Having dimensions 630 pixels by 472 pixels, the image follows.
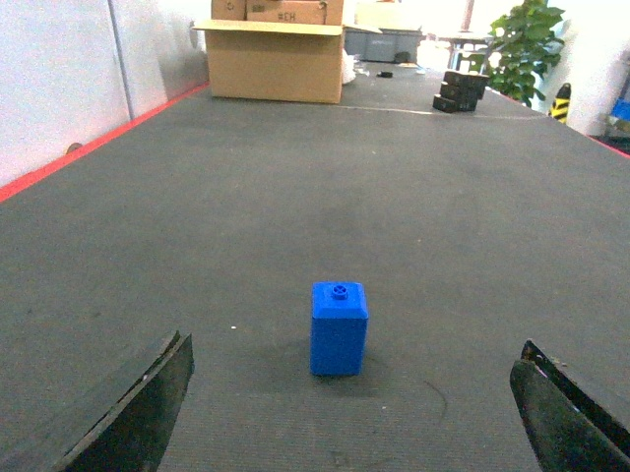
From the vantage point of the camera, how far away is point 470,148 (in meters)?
0.996

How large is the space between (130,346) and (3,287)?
194 mm

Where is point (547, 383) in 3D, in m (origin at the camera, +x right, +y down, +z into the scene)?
(0.050, 0.031, 0.088)

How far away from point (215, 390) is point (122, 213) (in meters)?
0.391

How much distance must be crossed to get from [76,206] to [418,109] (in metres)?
1.133

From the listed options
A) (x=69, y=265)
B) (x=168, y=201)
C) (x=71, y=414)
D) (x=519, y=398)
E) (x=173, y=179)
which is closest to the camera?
(x=71, y=414)

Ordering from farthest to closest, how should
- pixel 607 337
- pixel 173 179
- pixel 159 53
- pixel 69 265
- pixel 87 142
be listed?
pixel 159 53 → pixel 87 142 → pixel 173 179 → pixel 69 265 → pixel 607 337

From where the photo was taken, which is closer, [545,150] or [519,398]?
[519,398]

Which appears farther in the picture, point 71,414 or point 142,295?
point 142,295

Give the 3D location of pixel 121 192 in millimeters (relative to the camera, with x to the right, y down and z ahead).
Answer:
(-343, -90, 673)

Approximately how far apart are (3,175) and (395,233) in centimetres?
67.6

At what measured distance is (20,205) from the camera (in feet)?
2.025

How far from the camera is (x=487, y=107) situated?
4.806ft

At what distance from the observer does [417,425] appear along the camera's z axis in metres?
0.311

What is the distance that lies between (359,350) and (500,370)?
138 millimetres

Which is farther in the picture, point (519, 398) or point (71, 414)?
point (519, 398)

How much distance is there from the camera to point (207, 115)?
3.839 feet

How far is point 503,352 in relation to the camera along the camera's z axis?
384 millimetres

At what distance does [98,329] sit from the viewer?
387 mm

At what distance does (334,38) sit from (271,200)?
864mm

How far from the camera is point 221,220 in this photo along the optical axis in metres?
0.600

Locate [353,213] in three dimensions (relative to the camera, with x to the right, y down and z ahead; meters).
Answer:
(0.049, -0.050, 0.636)

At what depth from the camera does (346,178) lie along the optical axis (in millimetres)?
774
